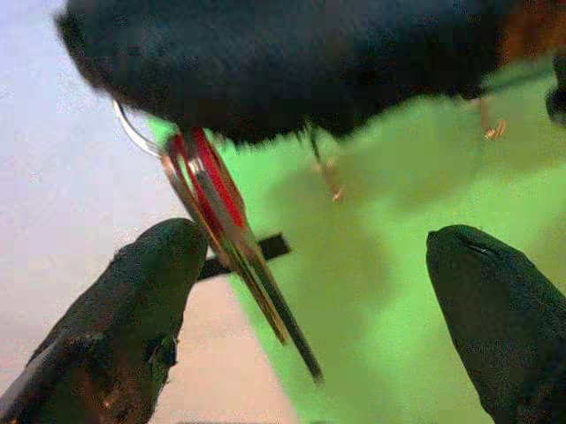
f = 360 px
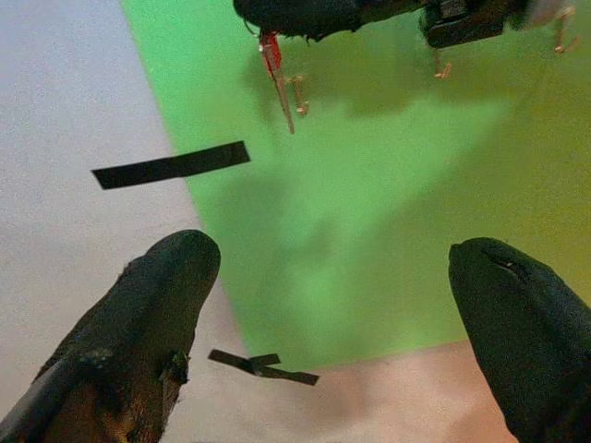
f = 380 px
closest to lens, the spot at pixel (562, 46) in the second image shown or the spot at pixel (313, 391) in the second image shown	spot at pixel (562, 46) in the second image shown
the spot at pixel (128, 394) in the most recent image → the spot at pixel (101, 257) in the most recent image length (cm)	29
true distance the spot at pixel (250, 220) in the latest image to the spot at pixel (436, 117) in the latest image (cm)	16
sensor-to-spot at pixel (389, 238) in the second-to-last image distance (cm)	24
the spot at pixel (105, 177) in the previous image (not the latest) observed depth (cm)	25
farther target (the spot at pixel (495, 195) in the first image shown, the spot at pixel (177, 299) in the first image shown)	spot at pixel (495, 195) in the first image shown
